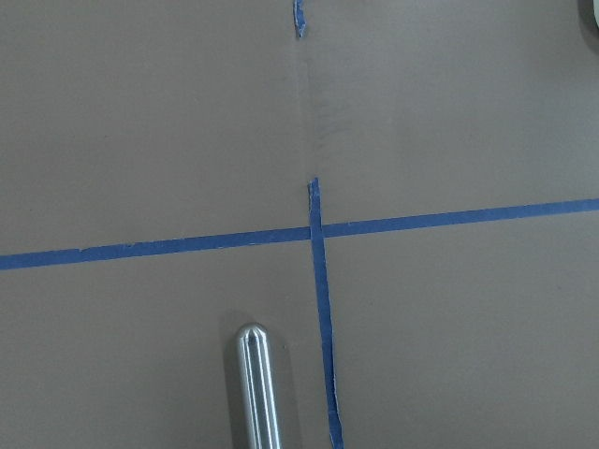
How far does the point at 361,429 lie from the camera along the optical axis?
328mm

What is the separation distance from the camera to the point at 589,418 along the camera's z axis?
1.184 ft

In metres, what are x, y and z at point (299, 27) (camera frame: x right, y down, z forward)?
(-0.001, -0.150, 0.326)

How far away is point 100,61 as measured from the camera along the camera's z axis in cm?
30.2

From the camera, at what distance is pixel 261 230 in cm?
31.9

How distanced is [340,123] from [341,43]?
6.2 cm

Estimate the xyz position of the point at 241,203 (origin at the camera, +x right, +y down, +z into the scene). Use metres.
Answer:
(-0.043, -0.017, 0.317)

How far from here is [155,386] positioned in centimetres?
30.5

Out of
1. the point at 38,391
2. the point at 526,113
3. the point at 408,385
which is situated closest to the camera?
the point at 38,391

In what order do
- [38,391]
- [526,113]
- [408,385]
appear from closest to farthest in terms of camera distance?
[38,391], [408,385], [526,113]

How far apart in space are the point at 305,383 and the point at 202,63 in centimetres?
24.6

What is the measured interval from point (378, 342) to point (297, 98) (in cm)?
19.5

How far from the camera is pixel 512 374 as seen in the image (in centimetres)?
35.0

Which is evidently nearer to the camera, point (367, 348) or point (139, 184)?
point (139, 184)

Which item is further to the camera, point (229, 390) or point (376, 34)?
point (376, 34)

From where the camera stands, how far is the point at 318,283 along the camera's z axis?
0.325 m

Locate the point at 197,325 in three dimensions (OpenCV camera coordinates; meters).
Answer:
(-0.073, 0.070, 0.310)

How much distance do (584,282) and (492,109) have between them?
16.4 cm

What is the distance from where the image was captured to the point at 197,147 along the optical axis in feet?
1.025

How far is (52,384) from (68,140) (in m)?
0.167

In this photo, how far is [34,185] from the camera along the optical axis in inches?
11.58

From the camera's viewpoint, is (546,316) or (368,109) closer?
(368,109)

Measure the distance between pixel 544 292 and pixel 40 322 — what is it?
14.99 inches
